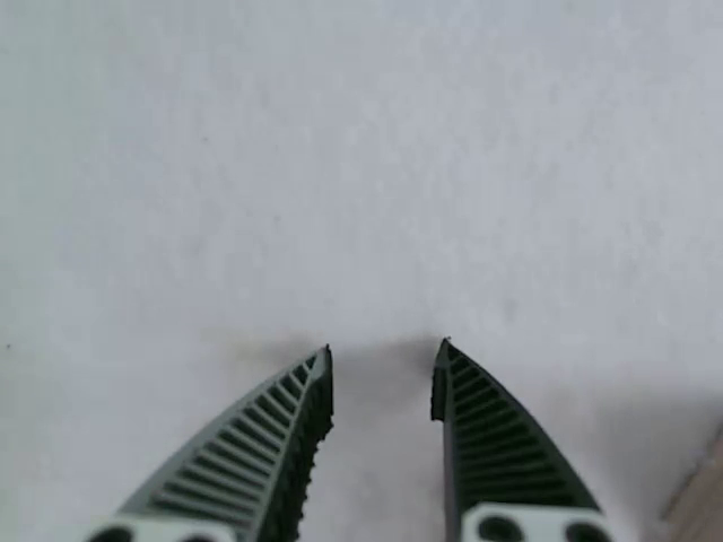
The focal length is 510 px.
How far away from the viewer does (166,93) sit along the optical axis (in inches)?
4.66

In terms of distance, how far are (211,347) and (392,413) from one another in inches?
1.95

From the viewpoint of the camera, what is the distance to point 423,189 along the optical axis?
0.123 m

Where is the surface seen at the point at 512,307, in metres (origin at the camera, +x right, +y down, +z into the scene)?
(0.038, 0.009, 0.129)

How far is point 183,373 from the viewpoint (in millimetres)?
130

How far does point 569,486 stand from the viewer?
8.0cm

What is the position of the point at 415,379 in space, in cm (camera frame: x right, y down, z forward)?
(1.4, 2.8, 13.1)

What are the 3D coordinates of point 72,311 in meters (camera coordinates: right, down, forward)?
(-0.072, 0.010, 0.128)

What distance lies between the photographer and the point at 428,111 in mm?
120

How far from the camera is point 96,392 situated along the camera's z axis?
131 mm

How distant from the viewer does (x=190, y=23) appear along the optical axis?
116mm

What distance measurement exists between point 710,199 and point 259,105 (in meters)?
0.111

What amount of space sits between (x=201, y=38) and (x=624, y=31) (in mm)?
97

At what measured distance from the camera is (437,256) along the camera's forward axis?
0.126m

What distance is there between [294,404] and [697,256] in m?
0.105

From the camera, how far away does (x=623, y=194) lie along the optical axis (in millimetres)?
124

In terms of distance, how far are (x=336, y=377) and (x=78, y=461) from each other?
0.072 metres

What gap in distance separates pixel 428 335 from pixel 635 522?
79mm
